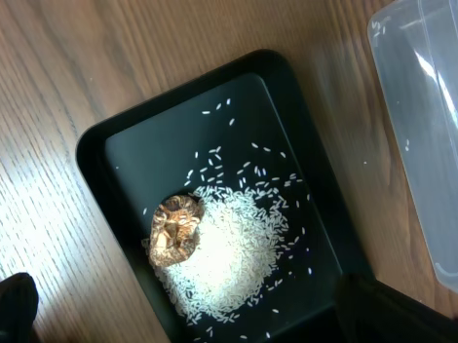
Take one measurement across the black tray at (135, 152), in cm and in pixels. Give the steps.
True span ≈ 19.4 cm
Opposite edges: (136, 273), (334, 181)
Span in the image = √((334 − 136)² + (273 − 181)²) = 218 px
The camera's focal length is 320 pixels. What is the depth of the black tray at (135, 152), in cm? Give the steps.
Depth = focal length × true span / span in the image = 320 × 19.4 / 218 = 28.5 cm
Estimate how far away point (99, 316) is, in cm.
30.0
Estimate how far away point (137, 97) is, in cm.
28.2
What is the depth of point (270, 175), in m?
0.300
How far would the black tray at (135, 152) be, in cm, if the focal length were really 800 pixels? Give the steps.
Depth = focal length × true span / span in the image = 800 × 19.4 / 218 = 71.2 cm
